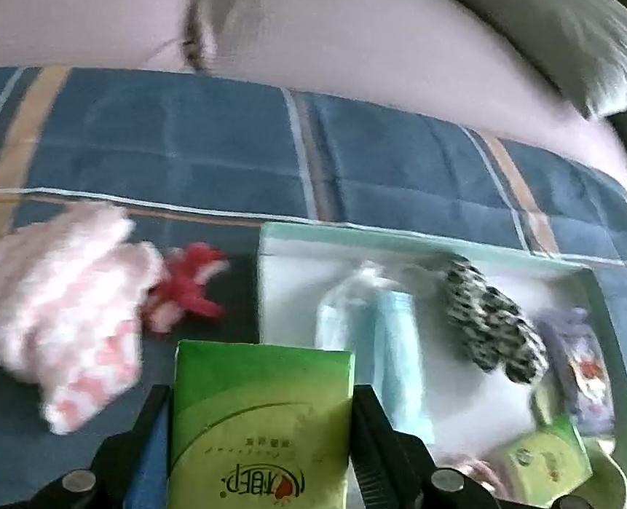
Query: Along the viewing direction, how far away is the point at <350, 443>?
Result: 10.7 centimeters
Query: What is the distance between the point at <350, 443> and the point at <140, 285>, measured point to point?
Result: 13.6 centimeters
Query: In this photo, does the point at <140, 285> lie less than 30 centimeters from the point the shot was taken from?
Result: yes
